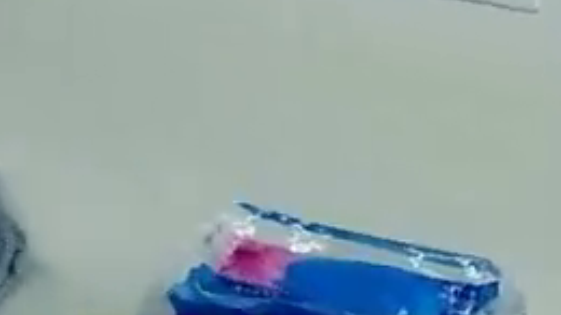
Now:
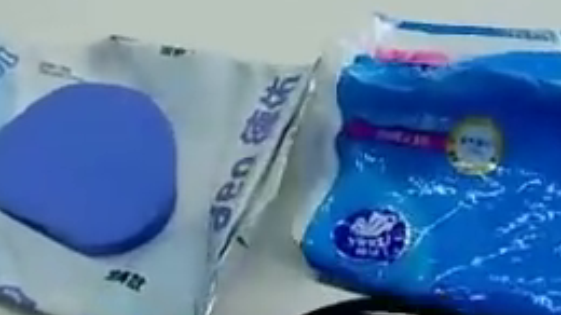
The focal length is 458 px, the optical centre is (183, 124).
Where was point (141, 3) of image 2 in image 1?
[65, 127]
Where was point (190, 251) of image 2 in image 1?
out of view
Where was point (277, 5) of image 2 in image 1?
[172, 165]
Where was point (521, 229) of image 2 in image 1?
out of view
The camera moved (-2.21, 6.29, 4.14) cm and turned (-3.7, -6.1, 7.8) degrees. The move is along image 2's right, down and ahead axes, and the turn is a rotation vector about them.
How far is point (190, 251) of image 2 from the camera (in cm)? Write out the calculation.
Match in image 1: out of view, so can't triangulate
Estimated depth ≈ 14.7 cm
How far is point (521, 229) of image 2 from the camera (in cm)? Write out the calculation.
Match in image 1: out of view, so can't triangulate
Estimated depth ≈ 10.2 cm
